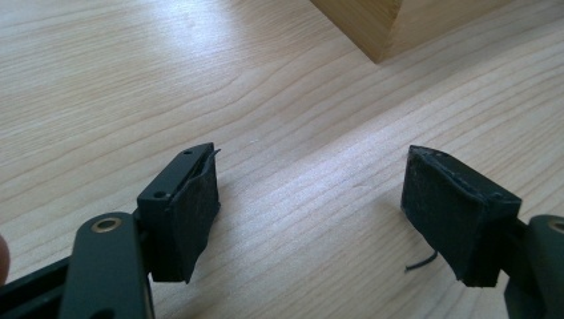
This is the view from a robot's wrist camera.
**Find the distance between the box near 371,25 and the camera.
A: 22.3 centimetres
B: 13.2 centimetres**
B

**Find the distance between the spot at pixel 258,89 and the camera.
A: 6.1 centimetres
B: 13.1 centimetres**
B

**Find the distance between the spot at pixel 423,243 and the camera.
A: 4.9 centimetres
B: 2.4 centimetres
C: 20.9 centimetres
D: 10.1 centimetres**
D

**Find the distance between the spot at pixel 512,176 and the camera.
A: 23.0 centimetres
B: 5.8 centimetres
C: 2.9 centimetres
D: 11.5 centimetres**
D

**Find the distance between the spot at pixel 467,258 and the camera.
A: 1.5 centimetres
B: 14.1 centimetres
C: 6.7 centimetres
D: 3.2 centimetres**
C

**Find the distance between the spot at pixel 415,13 and the camera.
A: 7.8 centimetres
B: 19.7 centimetres
C: 31.2 centimetres
D: 12.4 centimetres**
D

